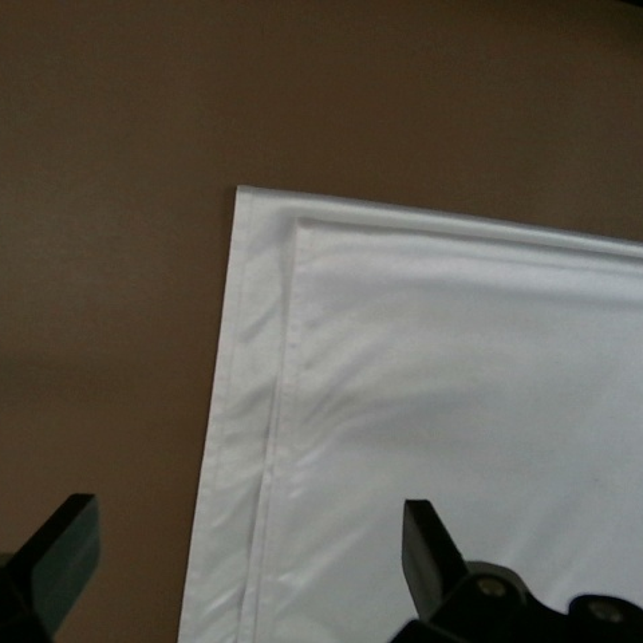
Lateral offset, tool tip to the cloth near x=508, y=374?
Right by 168 mm
Tell me whether the jaws would still fall short of the cloth once pushed 90 mm along their axis.
Yes
